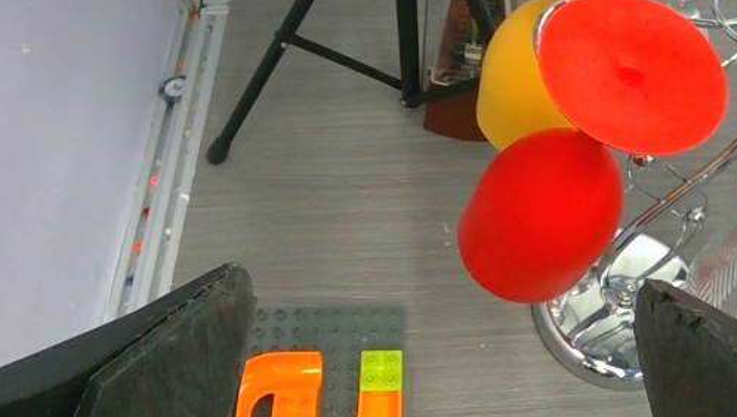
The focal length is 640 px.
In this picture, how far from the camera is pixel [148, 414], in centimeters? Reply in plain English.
Measured from the camera, pixel [148, 414] is 10.3 centimeters away.
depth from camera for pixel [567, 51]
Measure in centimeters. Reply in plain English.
The camera is separated from pixel [567, 51] by 23.3 centimeters.
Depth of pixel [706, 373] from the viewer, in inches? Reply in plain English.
From the viewpoint of this photo, pixel [706, 373] is 4.0 inches away.
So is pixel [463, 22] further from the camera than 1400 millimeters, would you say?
No.
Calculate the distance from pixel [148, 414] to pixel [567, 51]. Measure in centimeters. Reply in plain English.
The distance of pixel [148, 414] from pixel [567, 51] is about 19.2 centimeters.
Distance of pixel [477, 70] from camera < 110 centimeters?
Yes.
